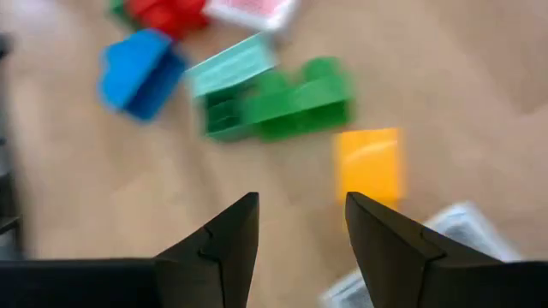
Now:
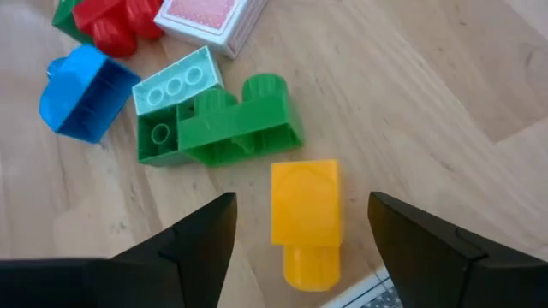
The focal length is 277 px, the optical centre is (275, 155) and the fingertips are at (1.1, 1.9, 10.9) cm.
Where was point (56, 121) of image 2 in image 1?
[119, 100]
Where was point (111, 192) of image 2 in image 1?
[168, 168]
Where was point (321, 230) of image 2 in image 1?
[387, 187]
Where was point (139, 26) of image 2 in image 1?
[191, 14]
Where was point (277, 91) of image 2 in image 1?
[336, 71]
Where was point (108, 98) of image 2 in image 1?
[159, 82]
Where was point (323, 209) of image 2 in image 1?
[384, 172]
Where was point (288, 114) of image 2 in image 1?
[346, 91]
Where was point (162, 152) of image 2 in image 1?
[228, 127]
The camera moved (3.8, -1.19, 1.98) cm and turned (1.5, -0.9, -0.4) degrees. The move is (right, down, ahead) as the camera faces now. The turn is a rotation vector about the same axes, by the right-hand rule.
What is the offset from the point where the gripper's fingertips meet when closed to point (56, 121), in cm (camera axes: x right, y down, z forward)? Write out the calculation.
Match in image 1: (119, 100)
Lens distortion: small
With the camera's turn undone = (119, 100) rotated by (-1.5, 0.9, 0.4) degrees = (126, 107)
Parallax in x = 126 - 56 = 70 px
Pixels from centre = 126 - 275 = -149 px
Depth = (focal length · move right - pixels from centre · move ahead) / parallax = (277 · 3.8 - (-149) · 1.98) / 70 = (1052.6 - (-295.02)) / 70 = 1347.62 / 70 = 19.3 cm
Right of the camera ≈ -15.5 cm
Down from the camera ≈ -2.4 cm
From the fingertips = (right, down, depth) - fingertips = (-15.5, -2.4, 19.3) - (1.1, 1.9, 10.9) = (-16.6, -4.3, 8.4) cm
Between the fingers? no
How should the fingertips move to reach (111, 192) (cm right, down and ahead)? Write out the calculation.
Match in image 1: (168, 168)
Lens distortion: small
With the camera's turn undone = (168, 168) rotated by (-1.5, 0.9, 0.4) degrees = (173, 174)
Parallax in x = 173 - 111 = 62 px
Pixels from centre = 173 - 275 = -102 px
Depth = (focal length · move right - pixels from centre · move ahead) / parallax = (277 · 3.8 - (-102) · 1.98) / 62 = (1052.6 - (-201.96)) / 62 = 1254.56 / 62 = 20.2 cm
Right of the camera = (x - centre x) · depth / focal length = (111 - 275) · 20.2 / 277 = -12.0 cm
Down from the camera = (y - centre y) · depth / focal length = (192 - 155) · 20.2 / 277 = 2.7 cm
From the fingertips = (right, down, depth) - fingertips = (-12.0, 2.7, 20.2) - (1.1, 1.9, 10.9) = (-13.1, 0.8, 9.3) cm
Between the fingers? no
